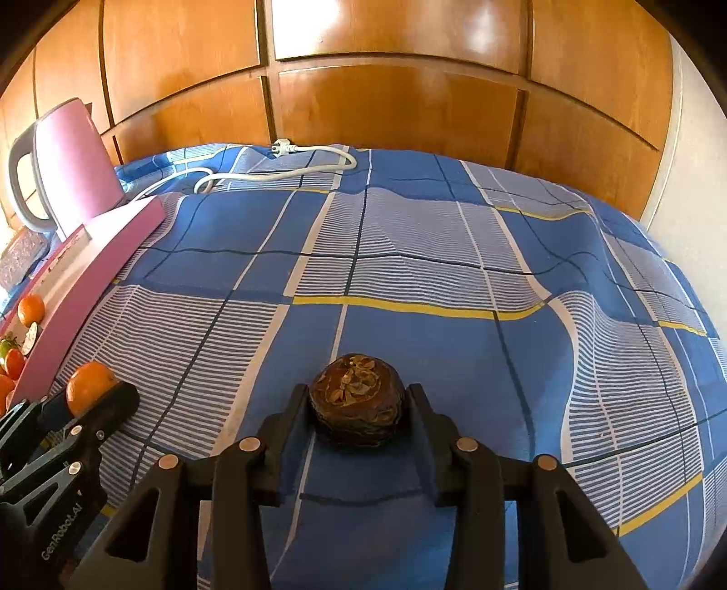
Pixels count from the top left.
Question: What is the depth value of the dark brown wrinkled fruit at column 357, row 406? [mm]
Answer: 101

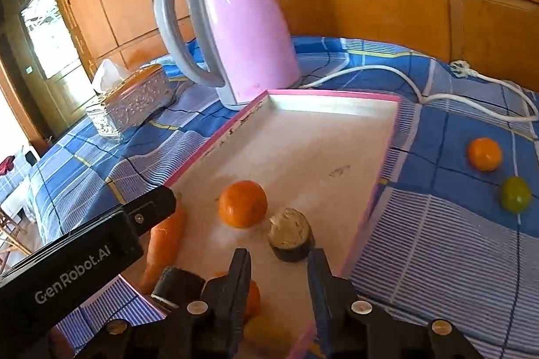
Question: What is the depth value of the loose orange at column 484, row 154? [mm]
Answer: 204

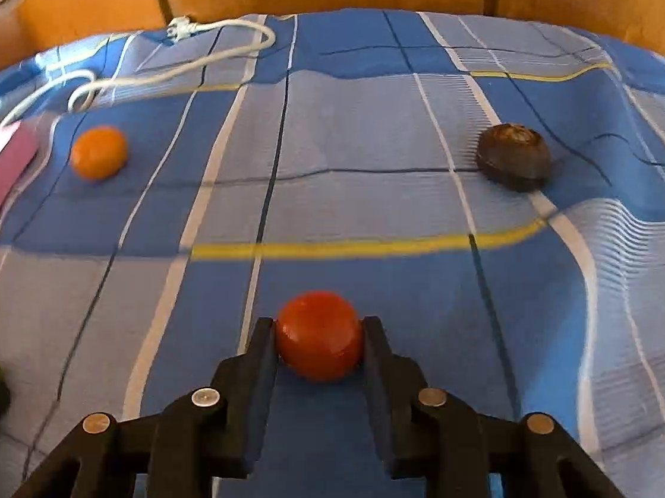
Question: What is the depth value of the blue checked cloth at column 385, row 196? [mm]
Answer: 171

